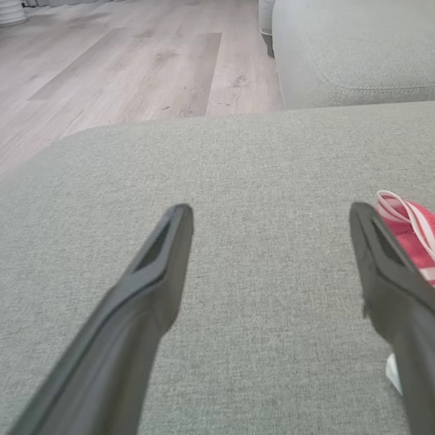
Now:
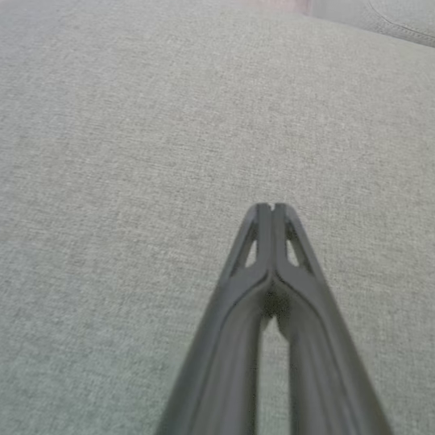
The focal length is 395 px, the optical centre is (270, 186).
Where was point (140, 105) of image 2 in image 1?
[132, 252]
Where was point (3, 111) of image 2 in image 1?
[19, 293]
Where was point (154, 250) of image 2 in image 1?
[164, 389]
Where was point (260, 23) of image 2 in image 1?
[224, 137]
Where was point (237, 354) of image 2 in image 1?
on the gripper
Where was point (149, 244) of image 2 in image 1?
[159, 384]
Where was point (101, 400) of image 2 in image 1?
out of view
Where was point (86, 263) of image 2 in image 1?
hidden
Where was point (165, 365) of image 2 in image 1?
out of view
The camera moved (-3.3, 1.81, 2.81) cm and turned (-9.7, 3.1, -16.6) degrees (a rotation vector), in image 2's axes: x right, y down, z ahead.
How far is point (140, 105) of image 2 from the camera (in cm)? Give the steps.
Match in image 1: (132, 252)
Lens distortion: small
With the camera's turn undone = (132, 252) rotated by (9.7, -3.1, 16.6) degrees = (105, 140)
Shift in x = 105 − 140 = -35 px
Pixels from centre = 105 − 270 = -165 px
Depth = (focal length × move right − pixels from centre × move ahead) / shift = (395 × (-3.3) − (-165) × 2.81) / (-35) = (-1303.5 − (-463.65)) / (-35) = -839.85 / (-35) = 24.0 cm
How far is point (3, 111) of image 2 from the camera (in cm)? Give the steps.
Match in image 1: (19, 293)
Lens distortion: too large to triangulate
Depth by eye ≈ 21.5 cm
